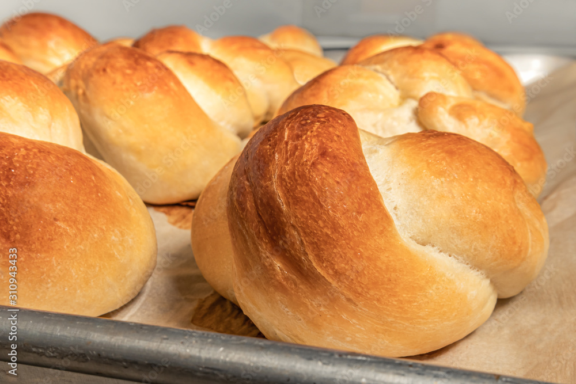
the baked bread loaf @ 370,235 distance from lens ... 20.7 centimetres.
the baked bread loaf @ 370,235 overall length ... 10.0 centimetres.
